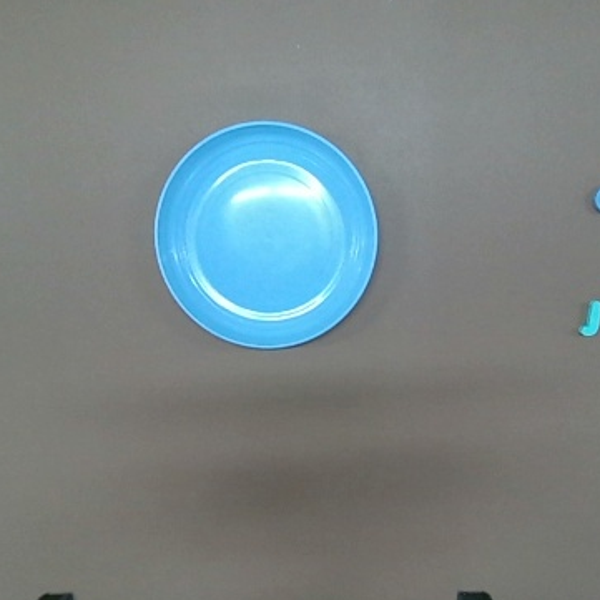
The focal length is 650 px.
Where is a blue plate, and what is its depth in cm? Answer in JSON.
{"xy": [265, 213], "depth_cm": 58.1}
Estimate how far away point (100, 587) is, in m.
0.661
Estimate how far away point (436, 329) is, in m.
0.602
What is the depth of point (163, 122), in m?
0.574
